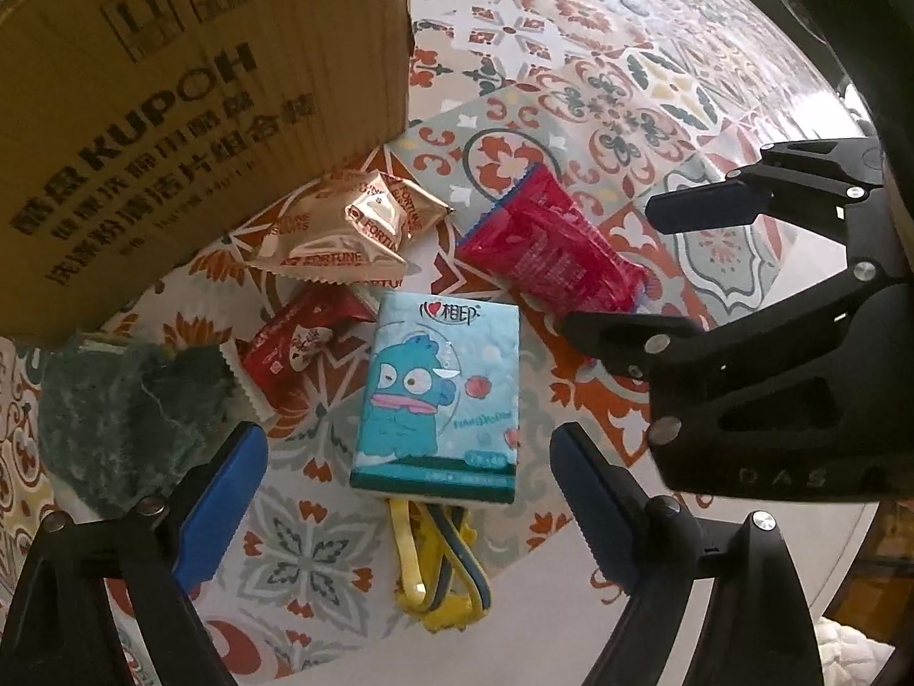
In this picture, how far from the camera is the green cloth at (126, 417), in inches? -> ~4.7 in.
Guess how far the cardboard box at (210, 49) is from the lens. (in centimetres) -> ~8.3 cm.
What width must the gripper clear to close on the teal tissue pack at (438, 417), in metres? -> ~0.050 m.
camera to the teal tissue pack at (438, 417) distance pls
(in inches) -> ~4.7 in.
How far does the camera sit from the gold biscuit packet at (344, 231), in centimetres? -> ~12.4 cm.
